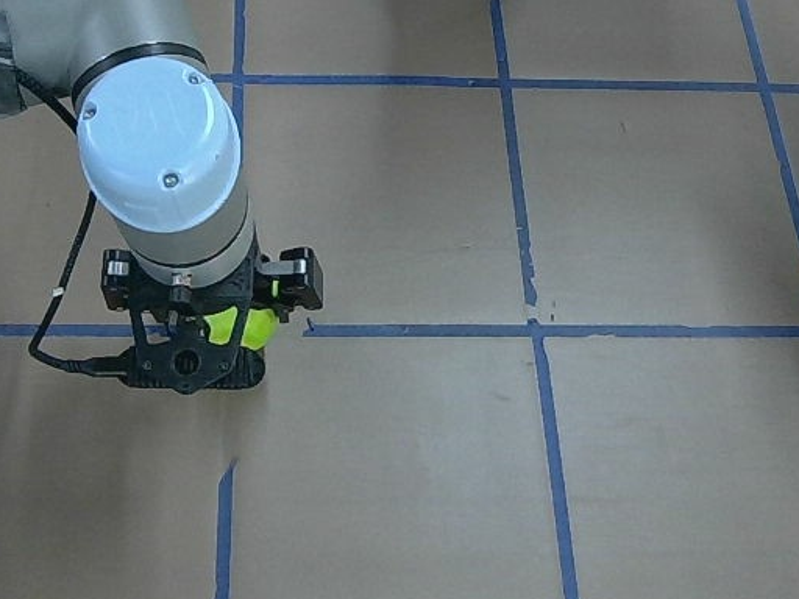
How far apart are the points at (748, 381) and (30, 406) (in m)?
0.557
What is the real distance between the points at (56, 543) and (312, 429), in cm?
19.9
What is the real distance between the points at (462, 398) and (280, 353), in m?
0.144
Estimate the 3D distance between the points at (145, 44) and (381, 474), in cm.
40.0
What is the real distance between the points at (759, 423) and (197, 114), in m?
0.550
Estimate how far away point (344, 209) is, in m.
0.911
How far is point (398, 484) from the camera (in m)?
0.801
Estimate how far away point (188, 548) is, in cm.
76.8
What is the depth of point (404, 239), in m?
0.903
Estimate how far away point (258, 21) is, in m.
1.000
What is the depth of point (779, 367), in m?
0.860
